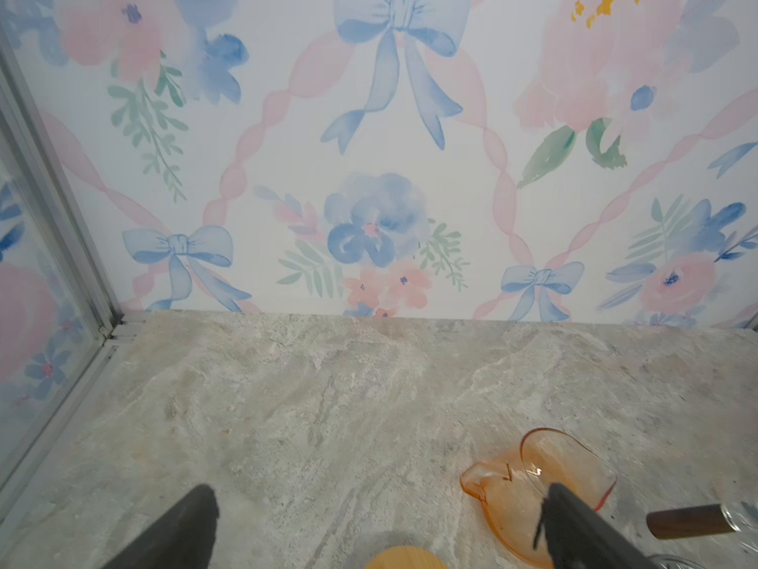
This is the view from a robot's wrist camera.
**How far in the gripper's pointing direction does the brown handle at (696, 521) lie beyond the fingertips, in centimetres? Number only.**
12.4

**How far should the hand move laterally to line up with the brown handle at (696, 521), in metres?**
right: 0.285

